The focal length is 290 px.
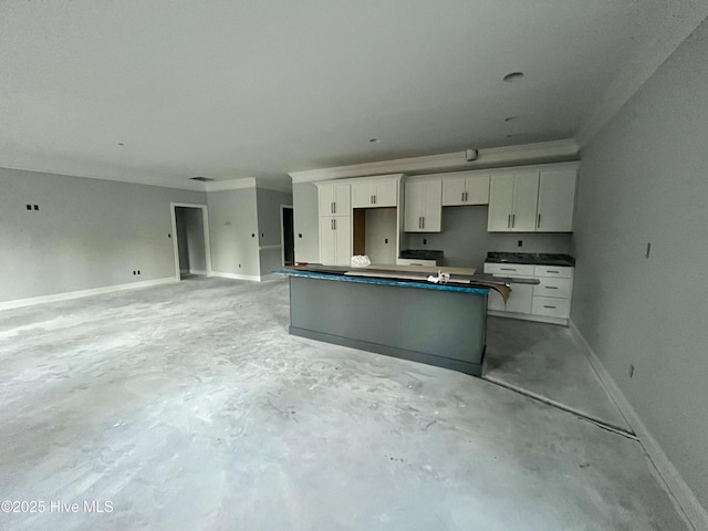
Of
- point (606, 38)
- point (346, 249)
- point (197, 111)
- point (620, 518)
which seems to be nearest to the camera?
point (620, 518)

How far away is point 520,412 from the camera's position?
218 cm

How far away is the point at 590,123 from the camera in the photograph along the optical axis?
3432mm

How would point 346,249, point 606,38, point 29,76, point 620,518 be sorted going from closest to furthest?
point 620,518, point 606,38, point 29,76, point 346,249

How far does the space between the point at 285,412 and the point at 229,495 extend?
27.5 inches

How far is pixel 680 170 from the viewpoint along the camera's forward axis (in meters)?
1.68

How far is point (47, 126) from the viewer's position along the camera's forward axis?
350cm

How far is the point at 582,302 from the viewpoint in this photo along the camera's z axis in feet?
11.3

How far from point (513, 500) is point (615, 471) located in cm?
69

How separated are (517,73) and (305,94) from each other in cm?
185

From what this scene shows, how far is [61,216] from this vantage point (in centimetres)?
553

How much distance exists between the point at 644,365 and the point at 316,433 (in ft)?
7.32

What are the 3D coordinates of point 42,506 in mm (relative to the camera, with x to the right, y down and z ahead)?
(-1554, 1201, 1452)

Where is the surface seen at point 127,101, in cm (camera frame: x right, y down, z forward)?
(-223, -162, 287)

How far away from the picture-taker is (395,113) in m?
3.23

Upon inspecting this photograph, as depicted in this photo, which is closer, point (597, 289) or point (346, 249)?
point (597, 289)

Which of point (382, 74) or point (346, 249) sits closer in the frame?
point (382, 74)

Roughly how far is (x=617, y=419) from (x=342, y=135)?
13.2 ft

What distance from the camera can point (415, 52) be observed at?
2121 mm

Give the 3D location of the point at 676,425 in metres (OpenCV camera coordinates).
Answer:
(1.73, 0.86, 1.56)

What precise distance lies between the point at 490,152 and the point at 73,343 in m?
6.35

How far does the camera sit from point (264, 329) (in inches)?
157

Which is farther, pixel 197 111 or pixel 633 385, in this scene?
pixel 197 111
